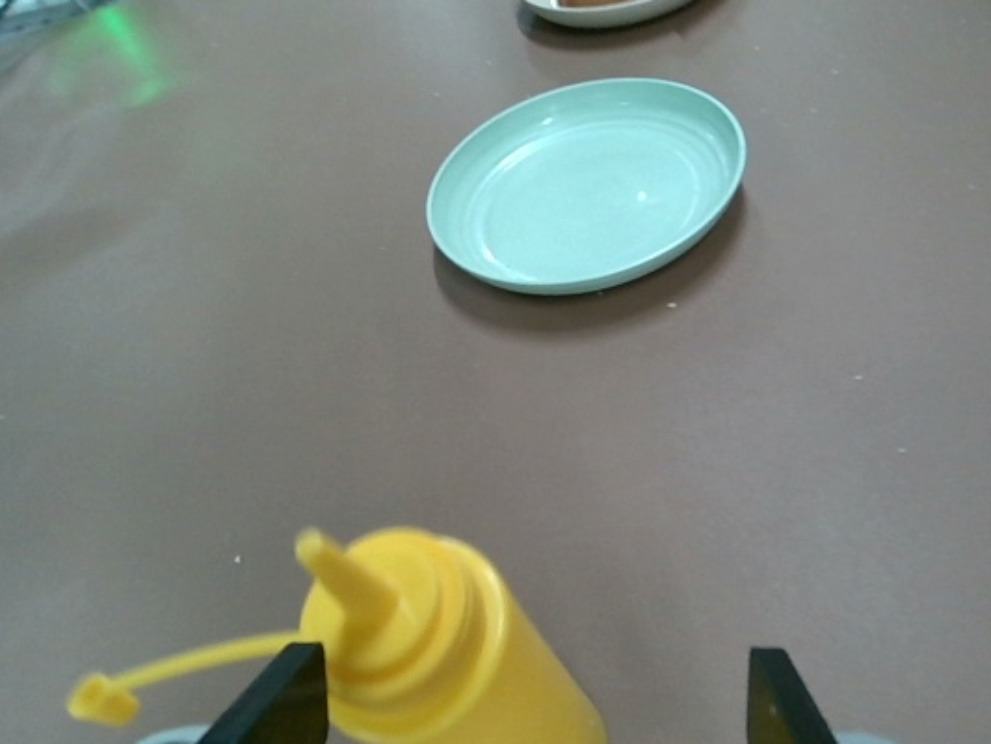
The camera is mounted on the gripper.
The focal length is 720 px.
Q: How far do I need to slide sideways to line up with the yellow squeeze bottle at column 445, row 677? No need to be exact. Don't use digits.
A: left by two centimetres
Q: To point the jaws dead-on at the plate at column 594, row 183, how much should they move horizontally and vertically in the tool frame? No need to be exact. Don't use digits.
A: right by one centimetre and up by sixteen centimetres
